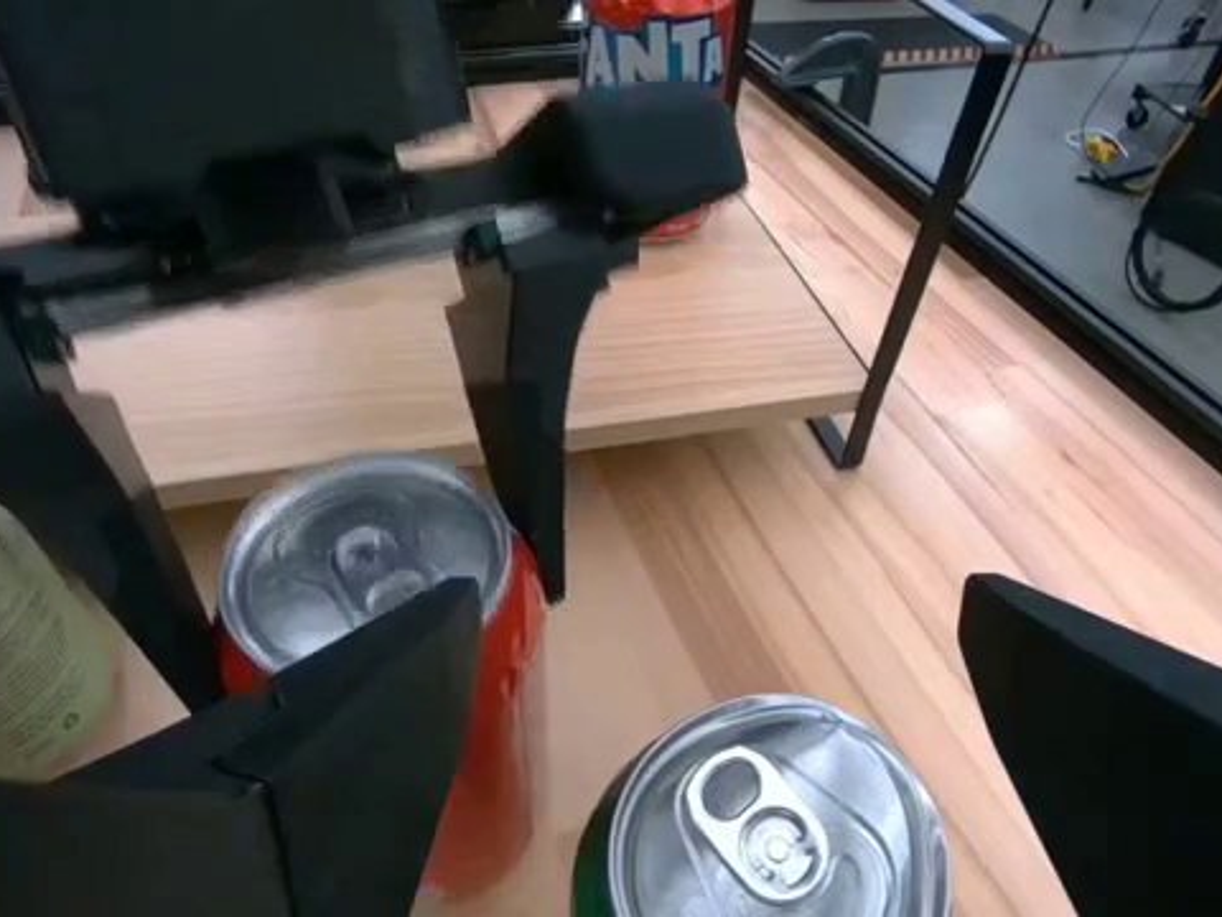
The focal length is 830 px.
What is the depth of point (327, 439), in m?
0.298
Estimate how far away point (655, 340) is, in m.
0.353
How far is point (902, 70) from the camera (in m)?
3.021
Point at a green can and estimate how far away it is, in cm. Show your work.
Pixel: (767, 813)
Endpoints: (596, 806), (935, 806)
Apparent size = 935 - 596 = 339 px
Real size ≈ 5.5 cm
Depth = focal length * real size / apparent size = 830 * 5.5 / 339 = 13.5 cm
